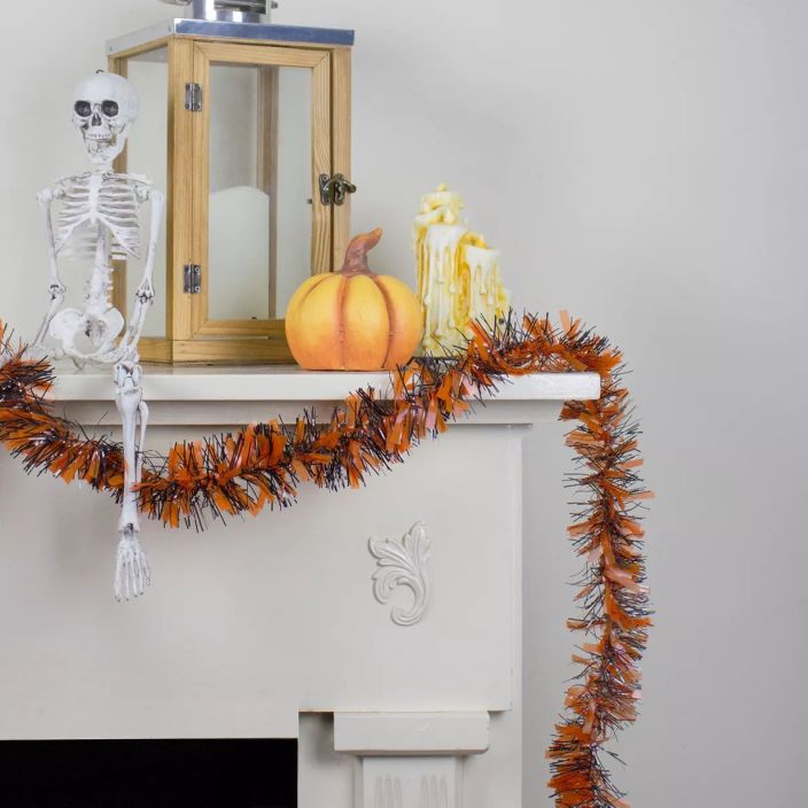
**the orange pumpkin, width**
0.12 m

**Tell me if the skeleton skull is wider than 0.08 m. Answer yes or no.**
no

**Tell me the actual length of the skeleton leg bone seen at <132, 476>.**
0.19 m

**Need the farther of the skeleton leg bone seen at <132, 476> and the wooden lantern from the camera.**
the wooden lantern

